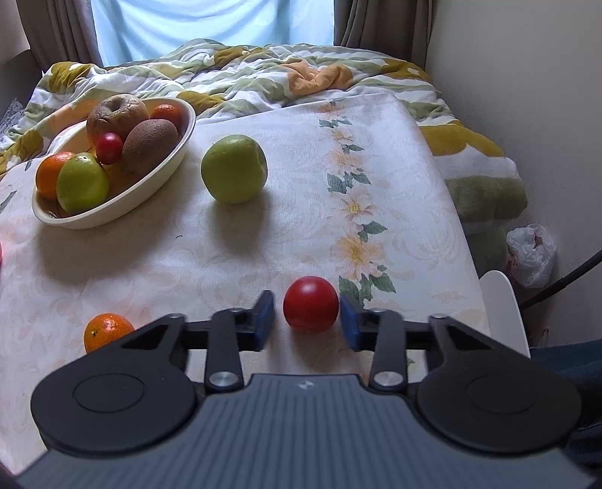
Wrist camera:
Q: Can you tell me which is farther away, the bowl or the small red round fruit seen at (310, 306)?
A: The bowl.
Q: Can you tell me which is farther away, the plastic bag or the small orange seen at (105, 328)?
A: The plastic bag.
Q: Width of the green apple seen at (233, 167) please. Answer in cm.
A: 4.7 centimetres.
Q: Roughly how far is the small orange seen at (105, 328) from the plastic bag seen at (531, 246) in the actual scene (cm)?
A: 72.6 centimetres.
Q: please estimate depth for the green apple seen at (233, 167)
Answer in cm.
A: 18.2 centimetres.
